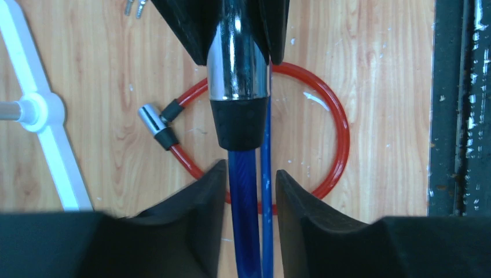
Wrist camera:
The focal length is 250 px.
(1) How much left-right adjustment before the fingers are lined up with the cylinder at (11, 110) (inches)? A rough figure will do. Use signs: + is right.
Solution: -12
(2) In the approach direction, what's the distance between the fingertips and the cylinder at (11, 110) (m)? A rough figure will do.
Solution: 0.14
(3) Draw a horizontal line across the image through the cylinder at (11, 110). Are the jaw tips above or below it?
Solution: below
